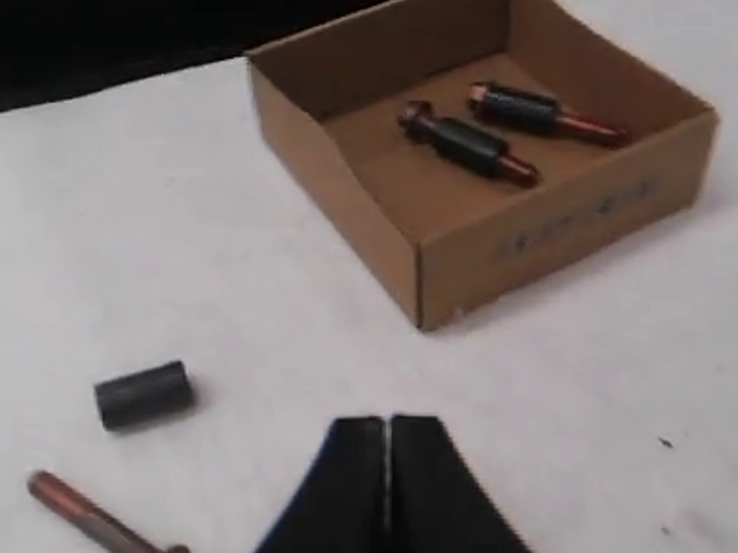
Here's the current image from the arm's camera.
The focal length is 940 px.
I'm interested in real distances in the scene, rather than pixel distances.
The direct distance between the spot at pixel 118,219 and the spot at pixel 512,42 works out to 22.1 cm.
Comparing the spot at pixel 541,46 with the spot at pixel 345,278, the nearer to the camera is the spot at pixel 345,278.
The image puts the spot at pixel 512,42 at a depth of 48.6 cm.
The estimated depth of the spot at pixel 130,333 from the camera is 37.8 cm.
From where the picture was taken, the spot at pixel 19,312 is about 38.7 cm away.
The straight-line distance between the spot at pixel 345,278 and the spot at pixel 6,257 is 14.7 cm.
